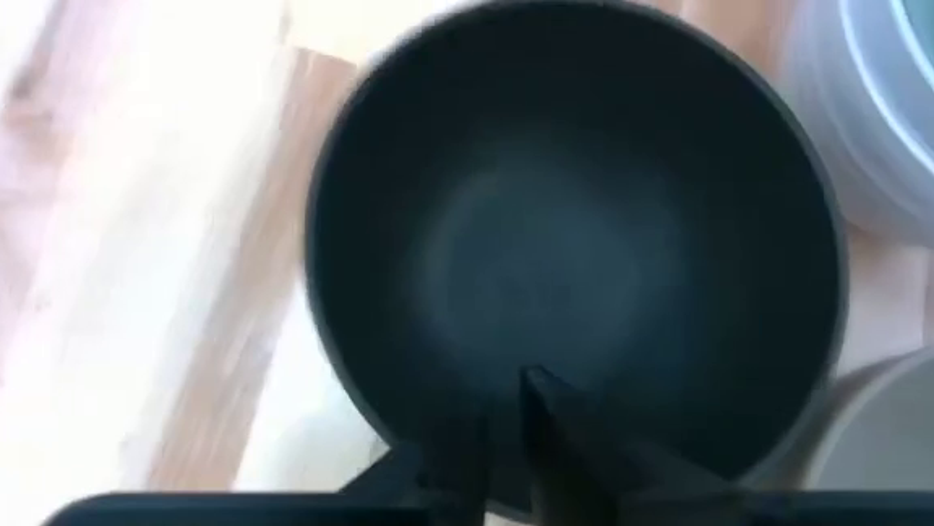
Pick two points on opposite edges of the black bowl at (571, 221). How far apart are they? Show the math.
Real size ≈ 15.1 cm
Opposite edges: (311, 294), (830, 202)
Size in the image = √((830 − 311)² + (294 − 202)²) = 527 px
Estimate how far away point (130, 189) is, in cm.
19.9
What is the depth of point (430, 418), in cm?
16.3
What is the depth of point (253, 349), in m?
0.193
